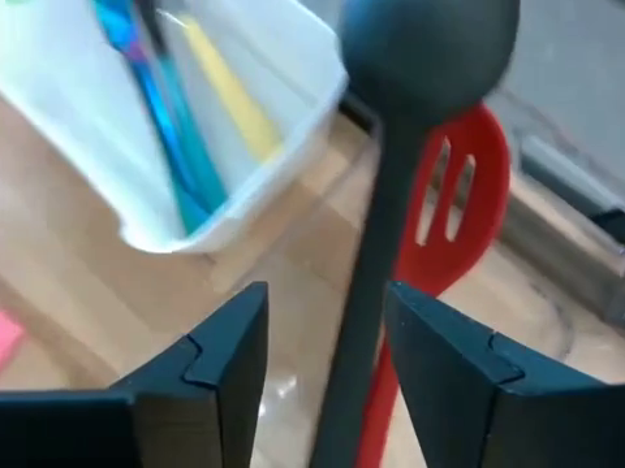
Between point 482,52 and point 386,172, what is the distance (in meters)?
0.055

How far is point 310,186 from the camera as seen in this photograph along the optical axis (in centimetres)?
26.8

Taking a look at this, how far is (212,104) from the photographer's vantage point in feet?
0.803

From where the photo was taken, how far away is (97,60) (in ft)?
0.863

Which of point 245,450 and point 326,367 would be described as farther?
point 326,367

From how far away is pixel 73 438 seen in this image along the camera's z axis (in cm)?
3.4

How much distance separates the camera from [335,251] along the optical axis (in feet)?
0.856

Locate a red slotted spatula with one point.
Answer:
(460, 183)

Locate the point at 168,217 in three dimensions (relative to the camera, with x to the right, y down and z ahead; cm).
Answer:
(-8.8, -1.0, 25.5)

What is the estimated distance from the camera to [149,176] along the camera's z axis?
0.257 meters

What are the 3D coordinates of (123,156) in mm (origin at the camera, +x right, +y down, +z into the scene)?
(-119, -49, 259)

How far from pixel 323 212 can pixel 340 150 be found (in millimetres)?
42

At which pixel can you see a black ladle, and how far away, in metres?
(421, 53), 0.156 metres

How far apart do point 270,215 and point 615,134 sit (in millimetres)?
216

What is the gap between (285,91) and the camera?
0.847 feet

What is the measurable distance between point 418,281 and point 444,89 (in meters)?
0.079

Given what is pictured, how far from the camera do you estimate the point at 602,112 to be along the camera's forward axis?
0.266 meters

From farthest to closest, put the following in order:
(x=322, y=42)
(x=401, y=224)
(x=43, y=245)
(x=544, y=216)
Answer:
(x=43, y=245)
(x=544, y=216)
(x=322, y=42)
(x=401, y=224)
